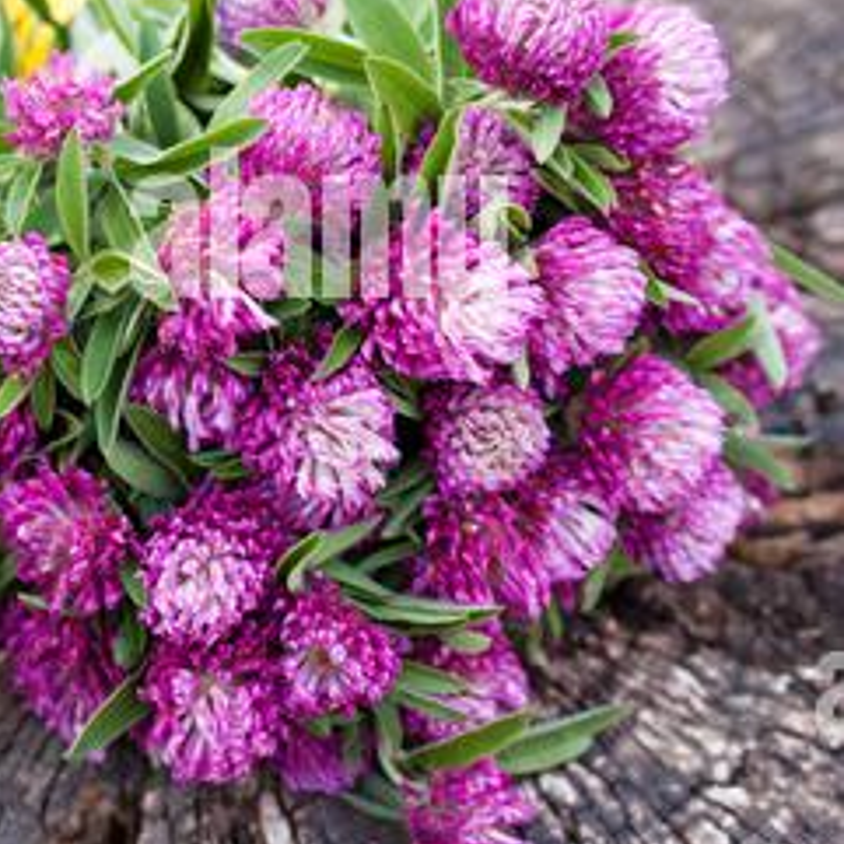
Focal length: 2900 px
* **line length the surface at column 323, row 681 to the surface at column 625, row 372:** 82 millimetres.
* **the magenta flower located at column 443, row 302 z distance from camera:** 516 millimetres.
* **camera-to-surface at column 842, row 747 distance:** 560 millimetres.
* **the surface at column 625, row 372 depth value:** 546 millimetres.
